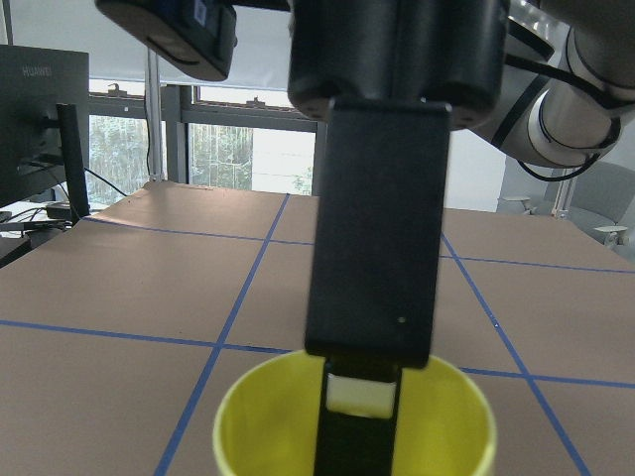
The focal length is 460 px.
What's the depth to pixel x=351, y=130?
114 millimetres
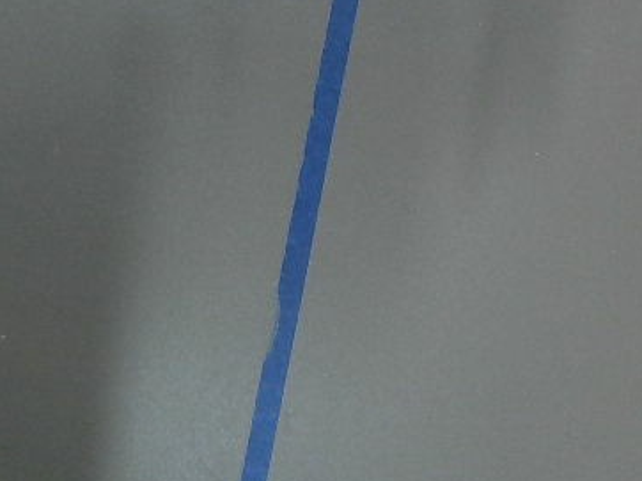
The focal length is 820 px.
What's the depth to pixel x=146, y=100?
307 millimetres
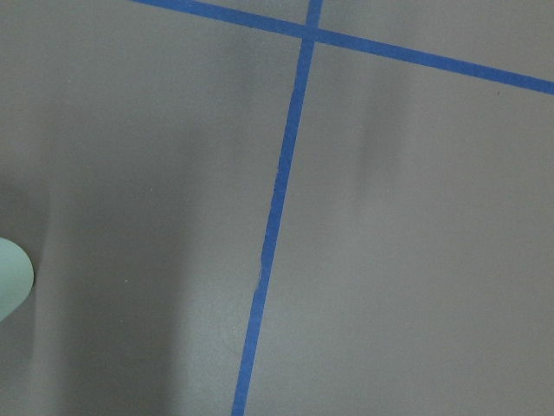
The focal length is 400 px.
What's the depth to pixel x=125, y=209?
307 millimetres
